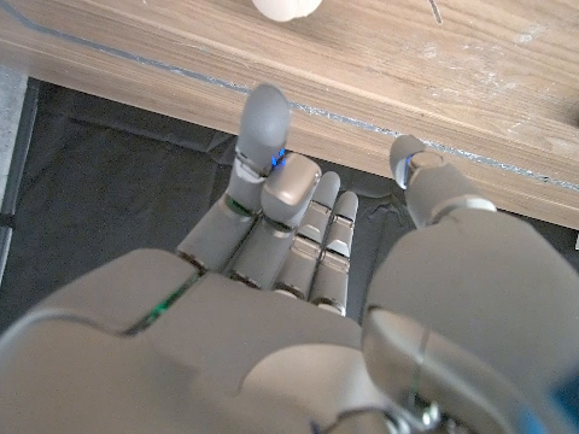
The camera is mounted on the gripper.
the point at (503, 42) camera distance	158 mm
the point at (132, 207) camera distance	589 mm
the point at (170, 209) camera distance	590 mm
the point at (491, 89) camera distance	204 mm
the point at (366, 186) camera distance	602 mm
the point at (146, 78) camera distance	397 mm
